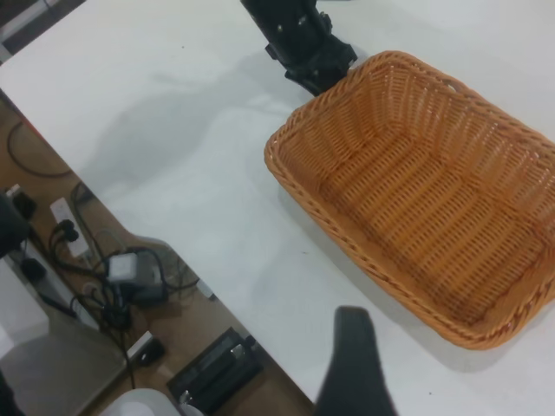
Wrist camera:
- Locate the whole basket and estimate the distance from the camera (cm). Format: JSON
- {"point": [426, 190], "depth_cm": 57.4}
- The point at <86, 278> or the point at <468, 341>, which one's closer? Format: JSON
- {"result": "point at <468, 341>"}
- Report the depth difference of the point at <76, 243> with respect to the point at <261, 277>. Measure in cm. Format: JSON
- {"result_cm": 112.8}
